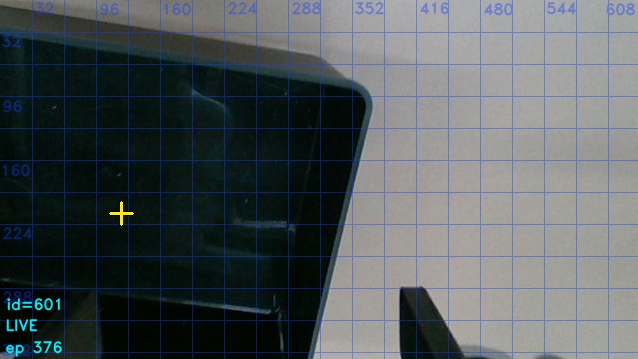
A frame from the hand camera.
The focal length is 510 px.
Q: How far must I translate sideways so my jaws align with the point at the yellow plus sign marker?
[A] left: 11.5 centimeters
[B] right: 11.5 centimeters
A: A
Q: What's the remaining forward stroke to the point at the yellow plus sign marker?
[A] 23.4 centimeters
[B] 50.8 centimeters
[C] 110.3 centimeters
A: A
